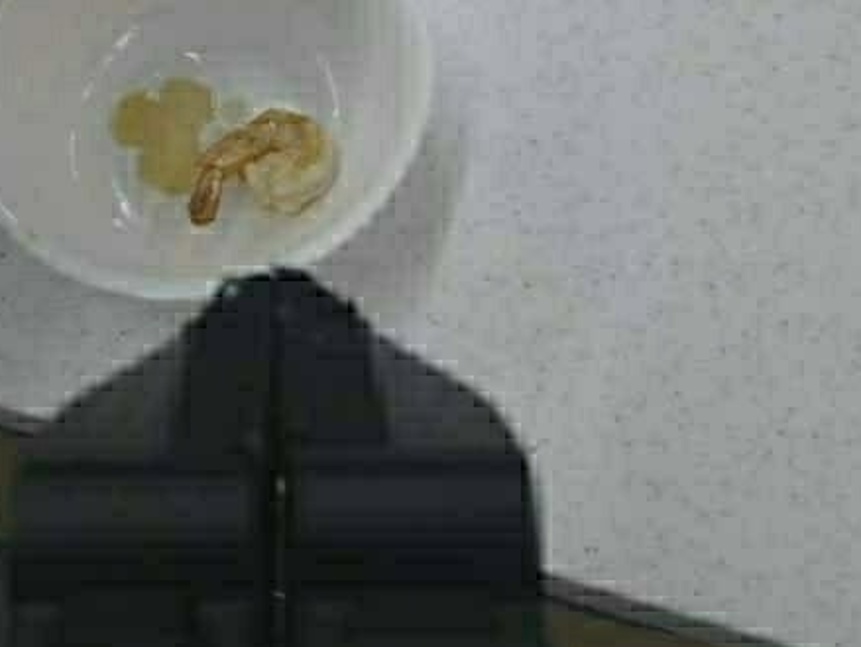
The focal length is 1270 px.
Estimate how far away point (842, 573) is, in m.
0.343
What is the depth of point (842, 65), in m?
0.396
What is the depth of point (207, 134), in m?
0.401
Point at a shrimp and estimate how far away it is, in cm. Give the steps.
Location: (280, 152)
Opposite edges: (198, 172), (337, 154)
Apparent size = √((337 - 198)² + (172 - 154)²) = 140 px
Physical size ≈ 4.3 cm
Depth = focal length · physical size / apparent size = 1270 · 4.3 / 140 = 39.0 cm
